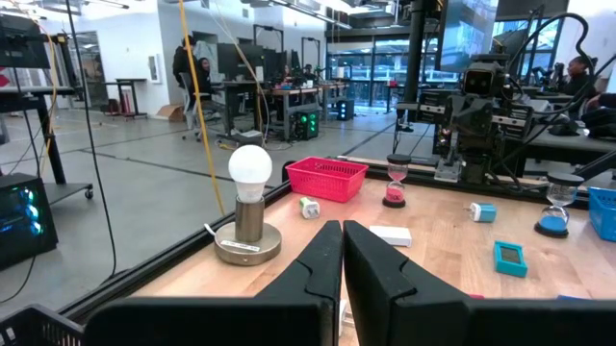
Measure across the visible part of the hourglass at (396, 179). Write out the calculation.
Real size ≈ 10.4 cm
Edges: (393, 207), (399, 155)
Size in the image = √((399 - 393)² + (207 - 155)²) = 52 px
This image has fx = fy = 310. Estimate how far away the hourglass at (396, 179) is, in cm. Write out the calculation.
Distance from the camera = focal length × real size / size in the image = 310 × 10.4 / 52 = 62.0 cm
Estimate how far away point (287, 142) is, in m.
4.351
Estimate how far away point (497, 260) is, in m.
0.413
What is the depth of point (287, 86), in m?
4.327
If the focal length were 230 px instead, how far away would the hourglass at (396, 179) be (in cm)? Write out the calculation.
Distance from the camera = focal length × real size / size in the image = 230 × 10.4 / 52 = 46.0 cm
